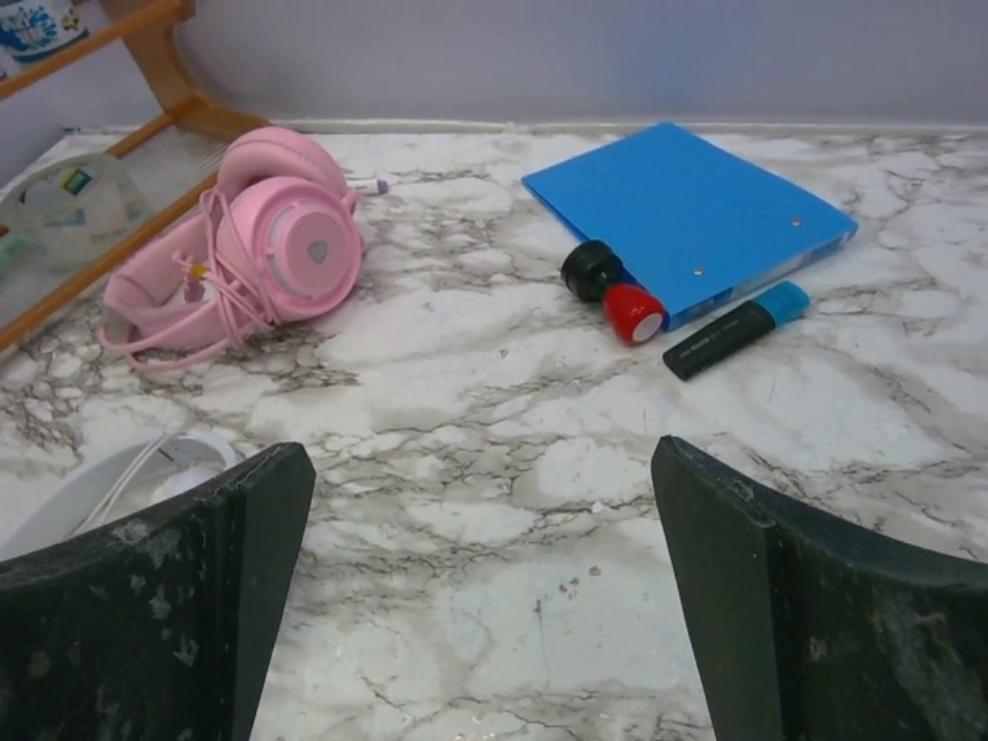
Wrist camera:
Find: distance between gripper tips and the pink headphones at (x=272, y=243). Tell me briefly.
32cm, roughly.
How long is a straight line from the fingertips to the white headphones at (x=77, y=508)? Tell me briefly.
Estimated at 37cm.
What advance is still needed to bring the fingertips level with the ear cup at (x=266, y=153)? Tell me briefly.
The ear cup at (x=266, y=153): 34cm.
How far do the fingertips need to slide left or right to match up with the ear cup at (x=266, y=153)? Tell me briefly.
I'd say 17cm to the left.
